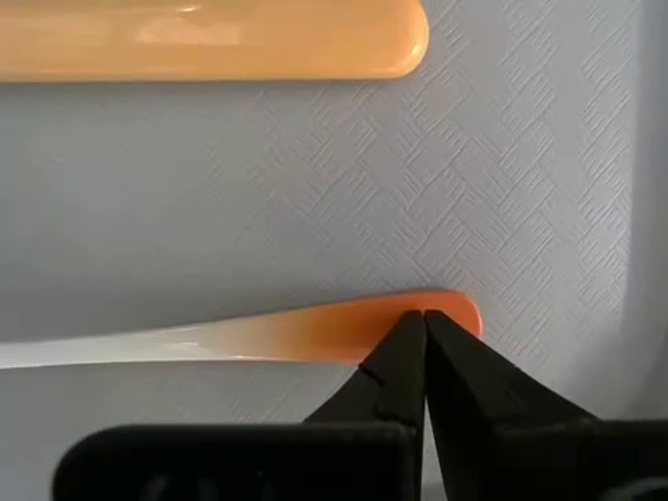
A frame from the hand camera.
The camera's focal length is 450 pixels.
What is the Euclidean distance between the orange-yellow handle @ 181,39 and pixel 221,208?
[a] 1.8 cm
[b] 2.5 cm
[c] 3.6 cm
-> [c]
How far does the orange-yellow handle @ 181,39 lie from the point of view of this shot?
[a] 15.2 cm
[b] 9.8 cm
-> [b]
Report the depth value at pixel 404,394.
[a] 12.8 cm
[b] 6.4 cm
-> [b]
What's the z-distance of pixel 221,208 from the camera?
[a] 15.6 cm
[b] 10.8 cm
[c] 32.4 cm
[d] 22.5 cm
-> [b]
Guess how far pixel 10,375 is from the lens.
[a] 16.0 cm
[b] 10.7 cm
-> [b]
Tell me if pixel 60,447 is nearer to the camera than 5 cm.
[a] No
[b] Yes
-> [a]
Check: pixel 77,199 nearer than 8 cm to camera?
[a] No
[b] Yes
-> [a]
distance pixel 649,57 and pixel 60,447
[a] 9.8 cm
[b] 5.4 cm
[c] 17.7 cm
[d] 32.0 cm
-> [c]
